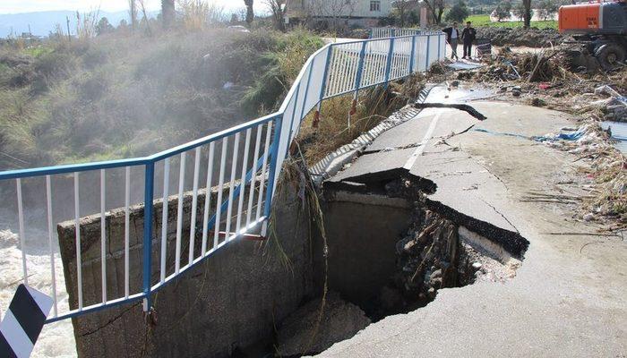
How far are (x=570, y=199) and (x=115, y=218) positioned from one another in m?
4.29

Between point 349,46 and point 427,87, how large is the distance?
363 centimetres

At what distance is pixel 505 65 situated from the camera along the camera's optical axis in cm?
1401

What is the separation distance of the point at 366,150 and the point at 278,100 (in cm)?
857

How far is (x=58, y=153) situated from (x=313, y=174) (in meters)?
13.7

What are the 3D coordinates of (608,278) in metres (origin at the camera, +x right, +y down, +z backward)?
(2.09, 0.71, -3.87)

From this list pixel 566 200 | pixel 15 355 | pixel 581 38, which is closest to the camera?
pixel 15 355

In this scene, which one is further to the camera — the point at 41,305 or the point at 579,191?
the point at 579,191

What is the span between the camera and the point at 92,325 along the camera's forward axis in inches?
195

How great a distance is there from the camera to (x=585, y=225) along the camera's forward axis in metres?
4.75

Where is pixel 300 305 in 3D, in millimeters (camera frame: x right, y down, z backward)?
(-169, 1651, -7109)

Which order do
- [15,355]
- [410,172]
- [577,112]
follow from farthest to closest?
[577,112], [410,172], [15,355]

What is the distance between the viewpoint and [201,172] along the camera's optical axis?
14570 millimetres

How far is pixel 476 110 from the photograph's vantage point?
9.38m

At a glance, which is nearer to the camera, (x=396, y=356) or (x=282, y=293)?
(x=396, y=356)

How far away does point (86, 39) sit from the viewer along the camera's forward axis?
24.8 metres

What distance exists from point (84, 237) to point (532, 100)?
331 inches

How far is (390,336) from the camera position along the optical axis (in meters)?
3.46

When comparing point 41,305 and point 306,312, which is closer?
point 41,305

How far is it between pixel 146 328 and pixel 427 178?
3.31 m

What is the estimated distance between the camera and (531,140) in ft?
24.6

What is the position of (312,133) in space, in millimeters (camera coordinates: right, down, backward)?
(-20, -684, -8250)

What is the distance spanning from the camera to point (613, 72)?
43.8ft
